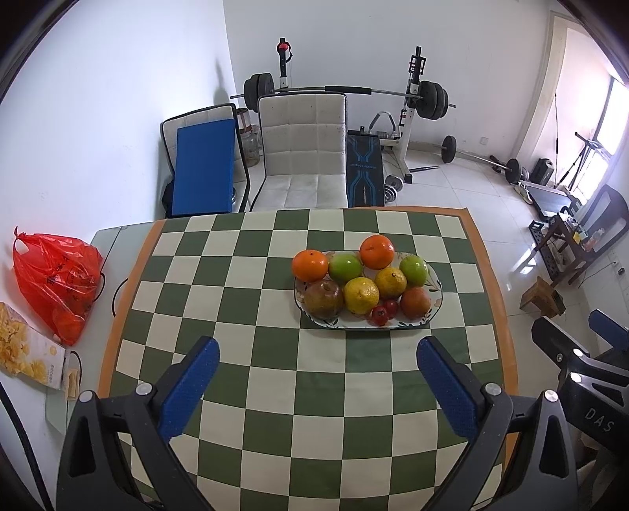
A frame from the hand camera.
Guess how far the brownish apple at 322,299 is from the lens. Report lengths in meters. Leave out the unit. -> 0.372
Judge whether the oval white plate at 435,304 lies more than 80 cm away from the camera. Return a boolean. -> False
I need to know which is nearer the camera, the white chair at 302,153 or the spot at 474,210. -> white chair at 302,153
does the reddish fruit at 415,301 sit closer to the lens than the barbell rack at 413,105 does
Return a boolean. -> True
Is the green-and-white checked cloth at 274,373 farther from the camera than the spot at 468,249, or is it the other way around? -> spot at 468,249
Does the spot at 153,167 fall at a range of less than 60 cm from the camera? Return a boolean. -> False
